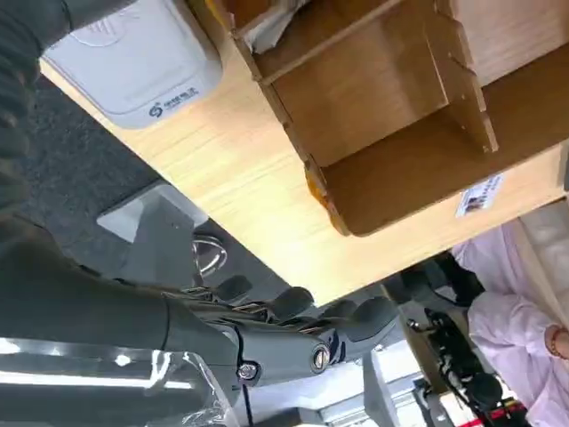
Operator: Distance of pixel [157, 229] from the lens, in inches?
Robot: Pixel [157, 229] sits about 50.8 in away.
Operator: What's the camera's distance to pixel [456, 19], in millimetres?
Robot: It's about 184 mm away.
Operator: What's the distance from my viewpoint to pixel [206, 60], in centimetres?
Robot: Maybe 24.3 cm.
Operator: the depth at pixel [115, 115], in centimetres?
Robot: It's about 25.5 cm away.
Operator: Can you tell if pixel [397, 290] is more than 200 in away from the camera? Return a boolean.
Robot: false
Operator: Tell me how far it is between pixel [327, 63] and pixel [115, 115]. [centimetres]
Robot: About 14.3 cm.
